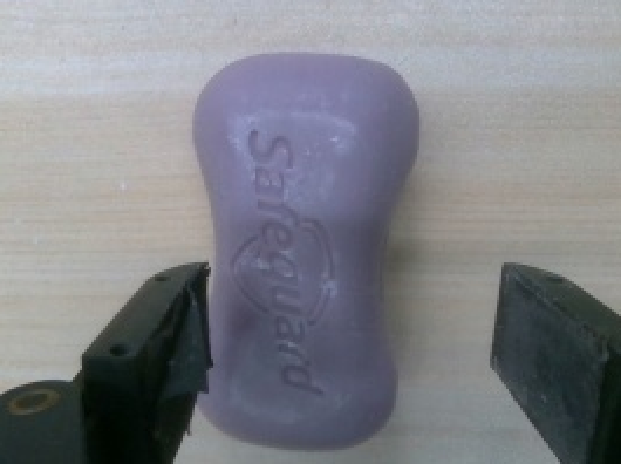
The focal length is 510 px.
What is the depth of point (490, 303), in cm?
13.8
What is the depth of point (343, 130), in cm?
10.7
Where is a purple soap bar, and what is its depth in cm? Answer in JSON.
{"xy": [305, 116], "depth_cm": 10.7}
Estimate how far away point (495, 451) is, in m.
0.147
